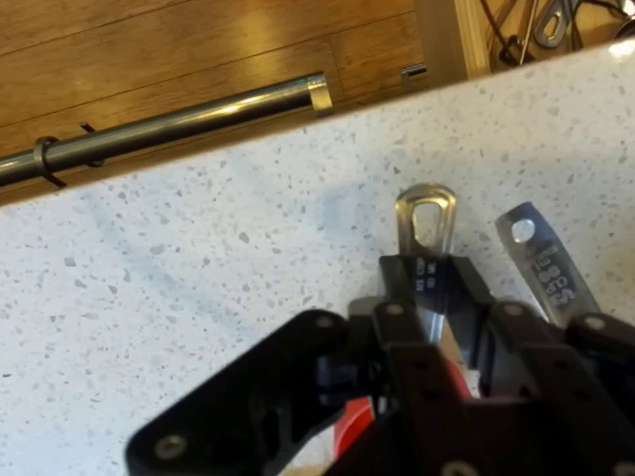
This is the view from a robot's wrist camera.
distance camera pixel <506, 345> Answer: about 11.2 cm
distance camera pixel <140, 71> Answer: about 107.9 cm
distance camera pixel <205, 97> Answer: about 109.2 cm
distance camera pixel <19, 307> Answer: about 21.9 cm
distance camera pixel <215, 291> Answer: about 21.5 cm
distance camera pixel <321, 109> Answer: about 26.3 cm
